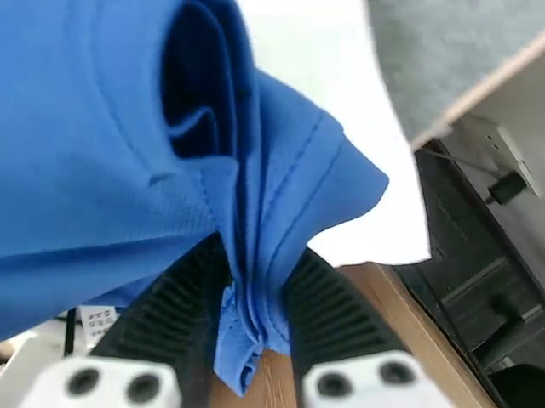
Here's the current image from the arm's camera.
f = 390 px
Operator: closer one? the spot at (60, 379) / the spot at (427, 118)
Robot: The spot at (60, 379)
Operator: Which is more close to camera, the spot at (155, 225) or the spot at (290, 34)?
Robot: The spot at (155, 225)
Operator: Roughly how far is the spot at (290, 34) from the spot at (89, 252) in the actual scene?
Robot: 13.2 centimetres
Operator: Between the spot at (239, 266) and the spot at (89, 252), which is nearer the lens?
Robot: The spot at (239, 266)
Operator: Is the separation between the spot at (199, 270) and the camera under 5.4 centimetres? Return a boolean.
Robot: False
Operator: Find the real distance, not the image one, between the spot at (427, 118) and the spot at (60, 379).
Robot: 19.1 centimetres
